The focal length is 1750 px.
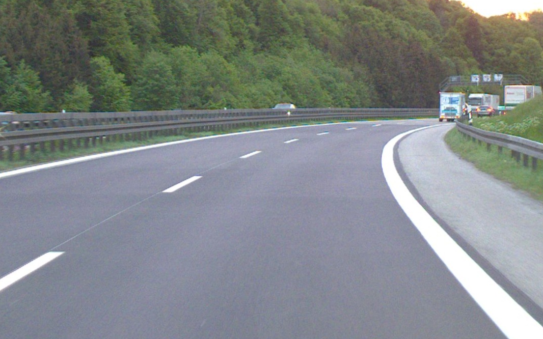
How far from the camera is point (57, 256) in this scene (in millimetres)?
17033

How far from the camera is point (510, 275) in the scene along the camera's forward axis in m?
15.8

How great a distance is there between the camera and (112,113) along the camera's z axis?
5409 centimetres

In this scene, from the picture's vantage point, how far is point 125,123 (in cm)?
5801

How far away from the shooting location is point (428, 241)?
19643 mm

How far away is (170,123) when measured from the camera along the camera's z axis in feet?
213

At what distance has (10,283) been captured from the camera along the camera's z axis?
14.5 m

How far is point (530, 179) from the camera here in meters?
33.2
